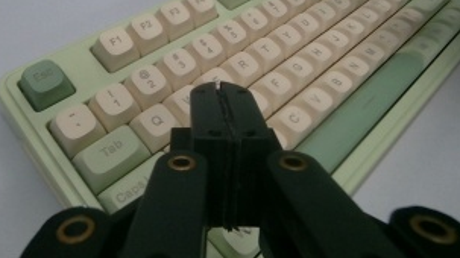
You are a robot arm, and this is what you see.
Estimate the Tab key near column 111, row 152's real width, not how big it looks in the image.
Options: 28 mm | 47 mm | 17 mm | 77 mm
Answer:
17 mm
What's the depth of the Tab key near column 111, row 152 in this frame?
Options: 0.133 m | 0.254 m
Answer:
0.133 m
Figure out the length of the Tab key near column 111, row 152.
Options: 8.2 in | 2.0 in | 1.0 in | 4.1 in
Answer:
1.0 in
